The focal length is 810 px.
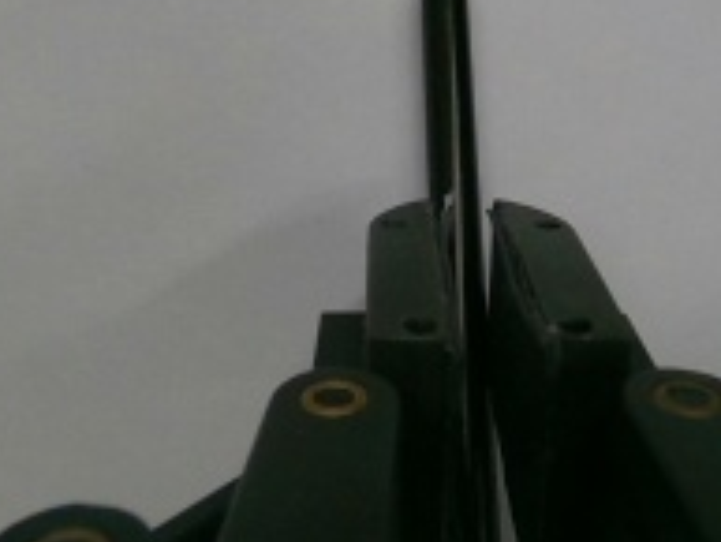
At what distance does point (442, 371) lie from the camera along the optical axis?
7.3 cm

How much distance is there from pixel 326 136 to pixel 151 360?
0.041m

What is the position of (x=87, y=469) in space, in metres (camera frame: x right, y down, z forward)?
(-0.035, 0.025, 0.106)

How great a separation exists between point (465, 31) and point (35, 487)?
9.0 centimetres

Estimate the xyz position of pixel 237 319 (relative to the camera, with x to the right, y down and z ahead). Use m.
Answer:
(-0.017, 0.007, 0.112)

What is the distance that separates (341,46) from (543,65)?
32mm

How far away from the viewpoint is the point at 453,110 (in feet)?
0.396

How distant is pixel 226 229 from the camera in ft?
0.381

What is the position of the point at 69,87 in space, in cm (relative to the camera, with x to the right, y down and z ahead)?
(-4.4, -2.8, 12.2)

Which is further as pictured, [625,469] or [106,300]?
[106,300]

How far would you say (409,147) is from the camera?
0.388ft

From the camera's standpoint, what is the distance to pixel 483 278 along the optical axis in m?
0.100

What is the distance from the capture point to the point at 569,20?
0.129 m

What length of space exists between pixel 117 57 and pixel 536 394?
0.276 feet

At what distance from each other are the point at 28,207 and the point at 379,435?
73mm

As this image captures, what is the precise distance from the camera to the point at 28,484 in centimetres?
10.5

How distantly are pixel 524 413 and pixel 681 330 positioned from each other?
4.6 centimetres

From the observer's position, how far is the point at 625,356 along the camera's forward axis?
7.3 centimetres

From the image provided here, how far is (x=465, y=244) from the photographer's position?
0.102 metres
